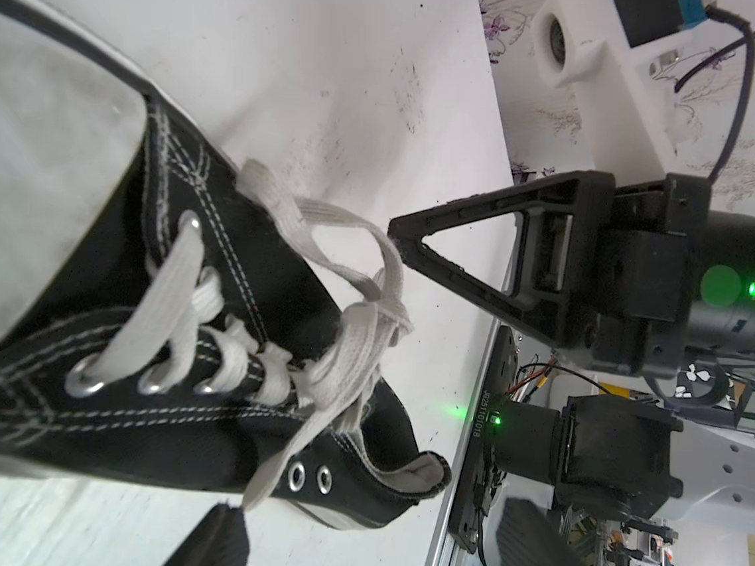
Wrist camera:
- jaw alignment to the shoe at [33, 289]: 2.3 inches left / 2.0 inches up
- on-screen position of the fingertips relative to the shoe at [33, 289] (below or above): below
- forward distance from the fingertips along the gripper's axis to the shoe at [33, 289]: 0.2 inches
